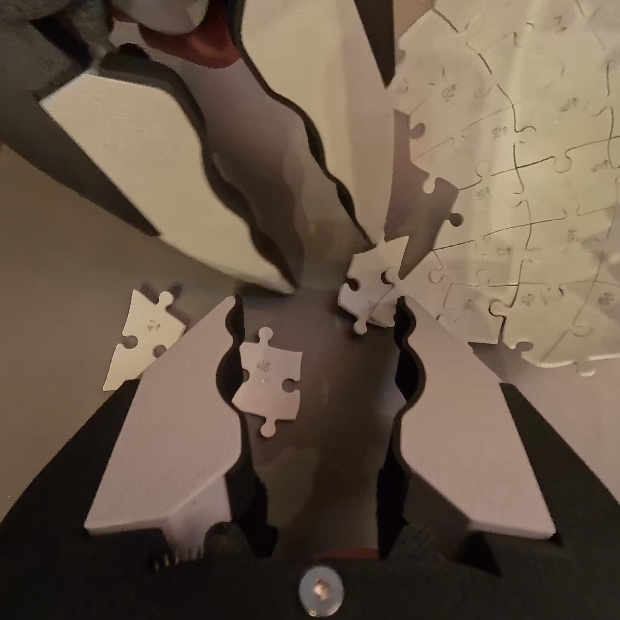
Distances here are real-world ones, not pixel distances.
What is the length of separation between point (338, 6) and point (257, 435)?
0.13 meters

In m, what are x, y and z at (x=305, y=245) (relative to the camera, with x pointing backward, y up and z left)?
(-0.164, 0.027, 0.002)

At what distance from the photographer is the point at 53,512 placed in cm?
6.1

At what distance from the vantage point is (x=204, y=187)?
0.11 meters

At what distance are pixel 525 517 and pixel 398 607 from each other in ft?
0.10

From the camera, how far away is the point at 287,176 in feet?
0.57

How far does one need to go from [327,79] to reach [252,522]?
0.14 metres

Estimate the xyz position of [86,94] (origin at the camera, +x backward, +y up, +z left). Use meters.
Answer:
(-0.089, 0.048, 0.050)

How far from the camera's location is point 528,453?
0.07m

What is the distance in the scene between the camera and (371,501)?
0.442 ft

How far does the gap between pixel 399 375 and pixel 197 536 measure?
0.223 feet

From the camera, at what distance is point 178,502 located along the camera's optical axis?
6.2 centimetres

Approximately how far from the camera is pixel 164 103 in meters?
0.09

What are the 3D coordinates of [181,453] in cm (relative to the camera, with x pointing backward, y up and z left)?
(-7.2, -2.9, 2.5)

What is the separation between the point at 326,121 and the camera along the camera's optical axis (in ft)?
0.34

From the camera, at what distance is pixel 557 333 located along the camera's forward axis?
0.446 feet

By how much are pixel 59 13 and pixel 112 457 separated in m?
0.10
